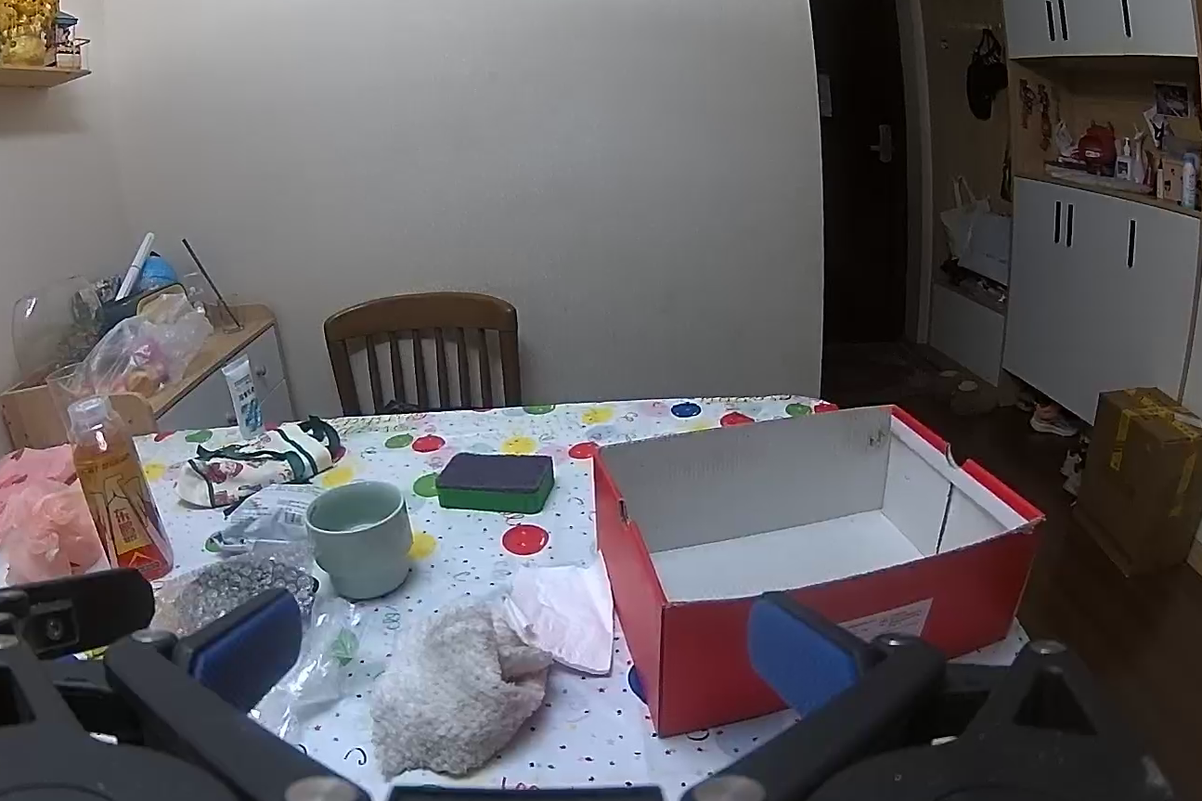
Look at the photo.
Measured from the camera, the green sponge is 0.649 m away.
The distance from the camera to the open red box is 0.549 m.
The span of the green sponge along its longest direction is 0.115 m.
Measured point to point, the green sponge seen at column 496, row 482 and the open red box seen at column 812, row 536 are 0.292 m apart.
